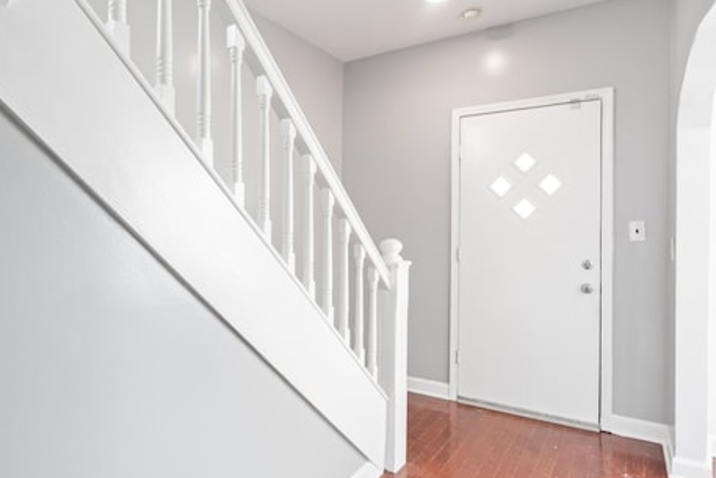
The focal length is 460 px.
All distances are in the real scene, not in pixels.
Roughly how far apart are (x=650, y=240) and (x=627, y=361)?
73cm

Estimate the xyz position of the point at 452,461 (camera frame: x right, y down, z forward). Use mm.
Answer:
(485, 1165, 2462)

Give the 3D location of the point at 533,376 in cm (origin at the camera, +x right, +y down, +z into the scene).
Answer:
(114, 91, 312)

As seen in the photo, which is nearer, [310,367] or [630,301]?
[310,367]

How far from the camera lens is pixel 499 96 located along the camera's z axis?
10.5 feet

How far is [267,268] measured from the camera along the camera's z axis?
1522mm

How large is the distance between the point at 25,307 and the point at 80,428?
31cm

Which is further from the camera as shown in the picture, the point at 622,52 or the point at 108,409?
the point at 622,52

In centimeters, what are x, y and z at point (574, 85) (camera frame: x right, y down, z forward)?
(134, -96, 300)

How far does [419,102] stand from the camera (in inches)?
138

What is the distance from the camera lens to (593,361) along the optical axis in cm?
295

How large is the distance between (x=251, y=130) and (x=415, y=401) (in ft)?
7.20

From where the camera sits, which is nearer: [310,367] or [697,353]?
[310,367]

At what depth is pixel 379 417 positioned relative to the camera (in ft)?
7.38

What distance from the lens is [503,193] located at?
10.6ft

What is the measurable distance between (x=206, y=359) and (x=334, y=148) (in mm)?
2687

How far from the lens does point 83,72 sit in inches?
40.1

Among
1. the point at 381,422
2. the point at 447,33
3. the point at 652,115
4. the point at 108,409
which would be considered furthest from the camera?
the point at 447,33

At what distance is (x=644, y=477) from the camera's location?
2.36m

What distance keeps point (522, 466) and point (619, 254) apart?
53.9 inches

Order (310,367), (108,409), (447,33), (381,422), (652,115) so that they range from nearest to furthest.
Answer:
(108,409) < (310,367) < (381,422) < (652,115) < (447,33)

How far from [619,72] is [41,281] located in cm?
314

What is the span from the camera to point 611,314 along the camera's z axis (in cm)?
290
